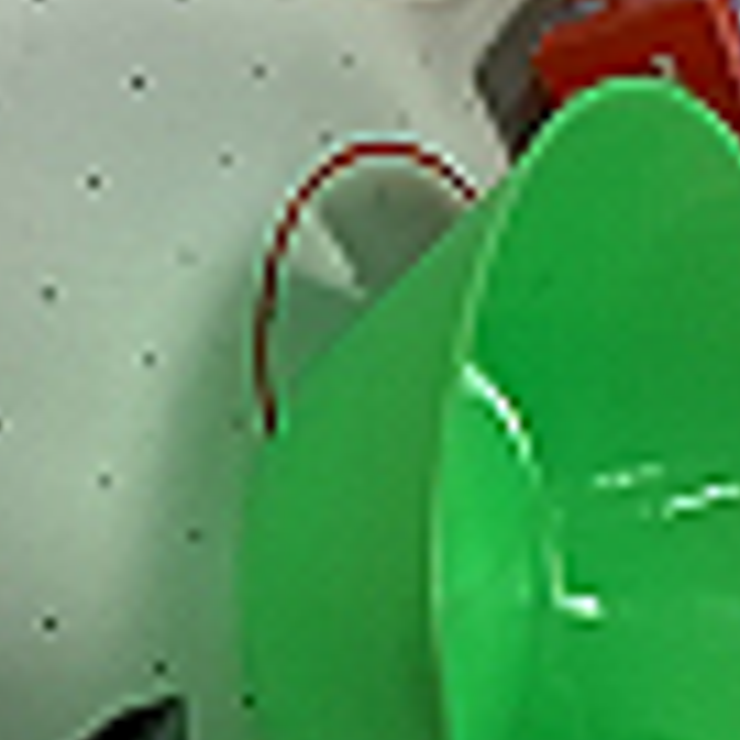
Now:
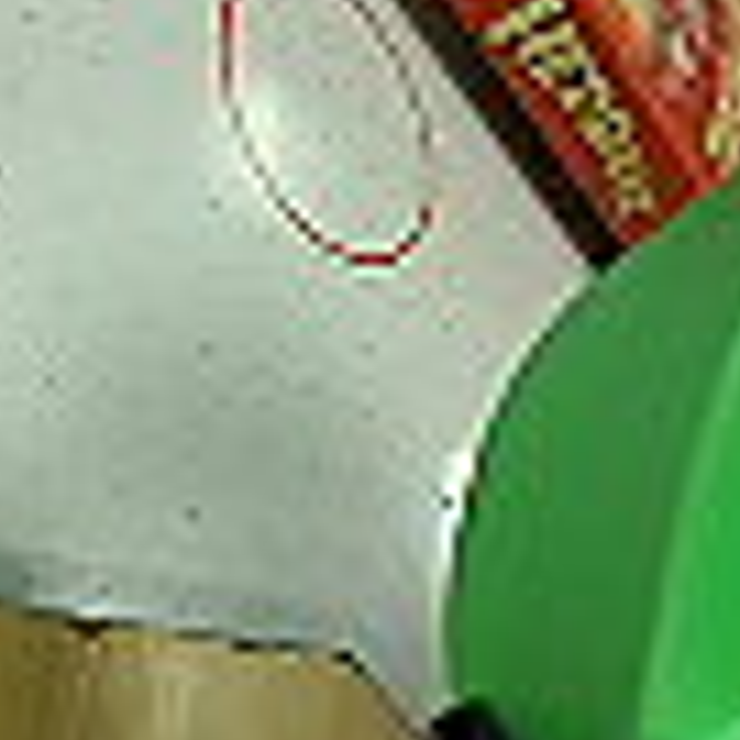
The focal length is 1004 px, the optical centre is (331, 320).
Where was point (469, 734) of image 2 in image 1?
on the gripper
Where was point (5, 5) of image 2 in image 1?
out of view
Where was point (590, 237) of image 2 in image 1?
hidden
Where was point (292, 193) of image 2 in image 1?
hidden
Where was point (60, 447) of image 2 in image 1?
out of view
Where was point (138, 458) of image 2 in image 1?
out of view
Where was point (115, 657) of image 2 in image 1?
out of view
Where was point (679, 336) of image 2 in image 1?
on the gripper
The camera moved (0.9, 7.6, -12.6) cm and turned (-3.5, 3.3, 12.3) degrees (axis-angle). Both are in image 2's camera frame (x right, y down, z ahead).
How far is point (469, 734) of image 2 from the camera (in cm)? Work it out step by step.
In image 1: it moves with the camera, so can't triangulate
Depth: about 10.6 cm
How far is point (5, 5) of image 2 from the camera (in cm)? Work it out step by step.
In image 1: out of view, so can't triangulate
Depth: about 28.5 cm
